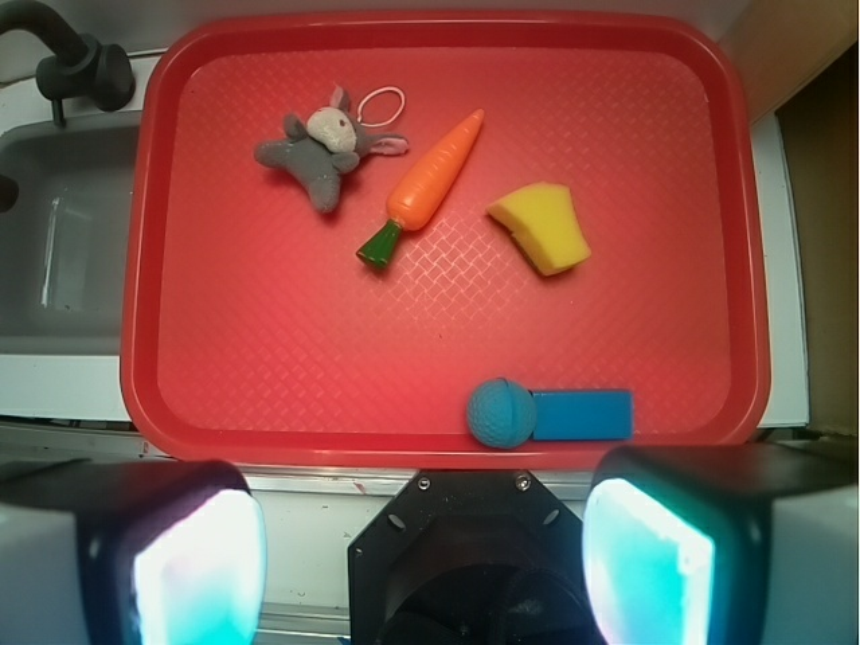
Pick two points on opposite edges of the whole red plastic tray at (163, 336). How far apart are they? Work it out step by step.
True size: about 37.9 cm
Opposite edges: (129, 237), (759, 242)
Size in pixels = sqrt((759 - 129)^2 + (242 - 237)^2) = 630 px
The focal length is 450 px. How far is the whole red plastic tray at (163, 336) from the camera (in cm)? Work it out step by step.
Distance = focal length * true size / size in pixels = 450 * 37.9 / 630 = 27.1 cm
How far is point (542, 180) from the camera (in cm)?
27.0
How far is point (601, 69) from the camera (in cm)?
27.8
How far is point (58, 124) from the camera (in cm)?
28.5
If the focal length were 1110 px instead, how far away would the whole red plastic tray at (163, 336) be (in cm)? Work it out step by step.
Distance = focal length * true size / size in pixels = 1110 * 37.9 / 630 = 66.8 cm
